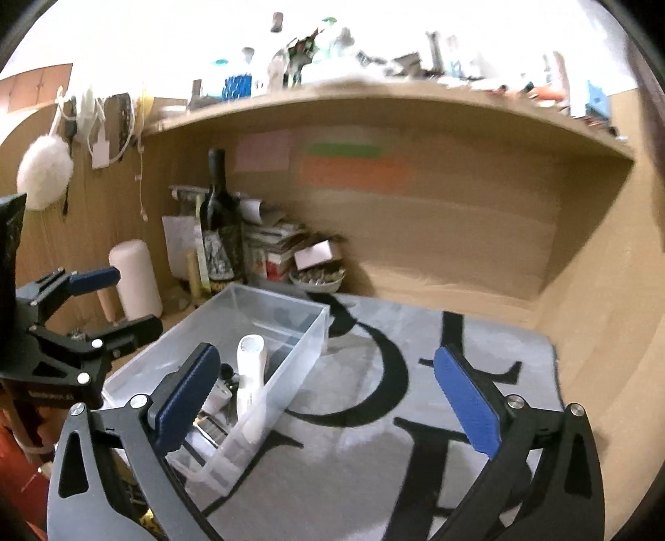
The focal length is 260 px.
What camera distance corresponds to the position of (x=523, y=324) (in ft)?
1.38

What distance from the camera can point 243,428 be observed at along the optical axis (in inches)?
6.89

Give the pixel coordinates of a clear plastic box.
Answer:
(303, 333)

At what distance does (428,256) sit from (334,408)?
330 mm

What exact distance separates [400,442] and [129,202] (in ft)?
1.89

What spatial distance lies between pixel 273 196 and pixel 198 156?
0.22 metres

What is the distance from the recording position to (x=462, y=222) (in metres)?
0.41

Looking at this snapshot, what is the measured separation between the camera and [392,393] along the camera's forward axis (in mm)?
289

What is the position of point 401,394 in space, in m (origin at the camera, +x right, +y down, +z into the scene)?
(0.094, 0.147, 0.287)

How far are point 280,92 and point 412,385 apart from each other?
393 mm

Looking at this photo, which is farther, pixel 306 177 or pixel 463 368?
pixel 306 177

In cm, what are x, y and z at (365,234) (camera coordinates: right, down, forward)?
(7.8, -8.2, 49.8)

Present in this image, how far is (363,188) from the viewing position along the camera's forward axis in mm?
462

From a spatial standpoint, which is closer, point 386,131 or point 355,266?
point 386,131

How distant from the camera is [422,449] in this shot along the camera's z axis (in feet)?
0.70

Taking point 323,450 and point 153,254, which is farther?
point 153,254

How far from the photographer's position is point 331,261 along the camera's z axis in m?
0.50

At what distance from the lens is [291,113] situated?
0.31m
